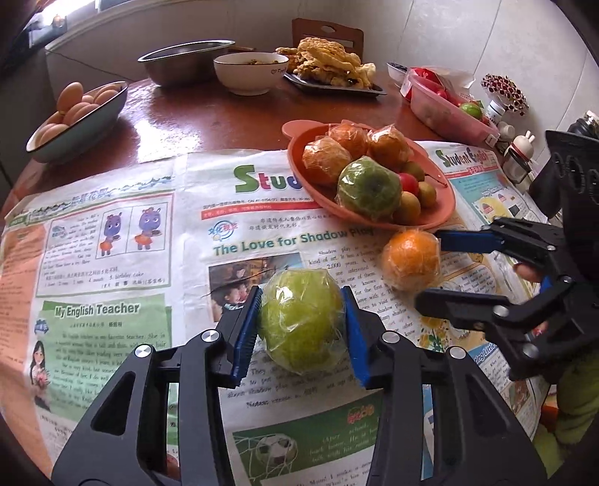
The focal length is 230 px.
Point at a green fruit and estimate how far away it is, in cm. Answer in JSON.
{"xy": [302, 311], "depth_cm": 8.9}
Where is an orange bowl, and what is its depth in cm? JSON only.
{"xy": [302, 132], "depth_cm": 18.7}
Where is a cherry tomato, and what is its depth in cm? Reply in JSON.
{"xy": [408, 181], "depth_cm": 17.2}
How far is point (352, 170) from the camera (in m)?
0.136
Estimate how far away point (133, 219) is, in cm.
14.0
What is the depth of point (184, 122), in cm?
23.1
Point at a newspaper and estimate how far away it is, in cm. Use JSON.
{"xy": [103, 255], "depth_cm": 12.1}
